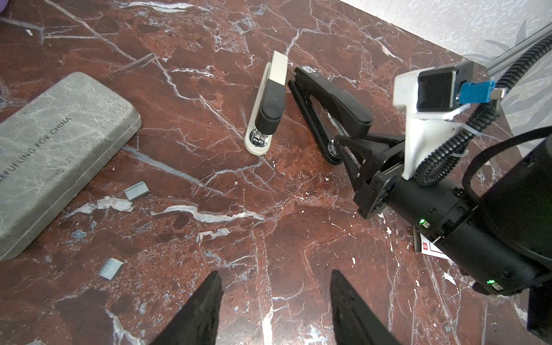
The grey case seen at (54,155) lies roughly 0.22 m from the fingertips.
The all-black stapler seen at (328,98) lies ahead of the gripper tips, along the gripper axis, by 0.21 m.
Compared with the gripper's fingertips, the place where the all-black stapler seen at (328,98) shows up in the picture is higher.
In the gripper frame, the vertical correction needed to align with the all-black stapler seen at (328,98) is 0.05 m up.
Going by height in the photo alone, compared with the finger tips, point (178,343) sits lower.
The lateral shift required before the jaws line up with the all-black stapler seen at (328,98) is 0.08 m to the right.
